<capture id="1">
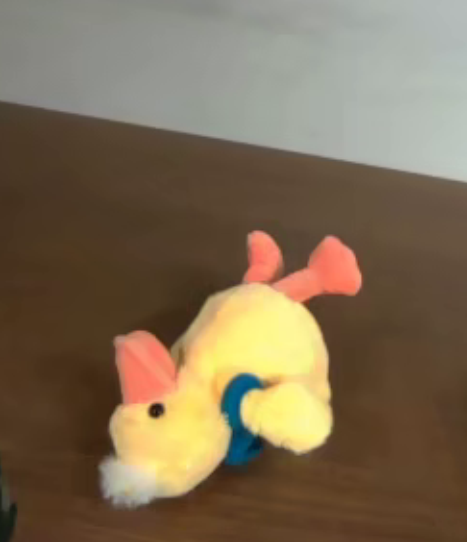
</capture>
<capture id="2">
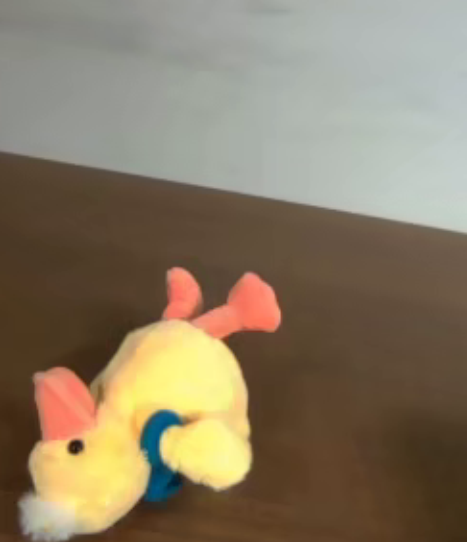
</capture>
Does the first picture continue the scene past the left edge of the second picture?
yes
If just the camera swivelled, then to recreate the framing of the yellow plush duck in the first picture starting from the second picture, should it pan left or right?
left
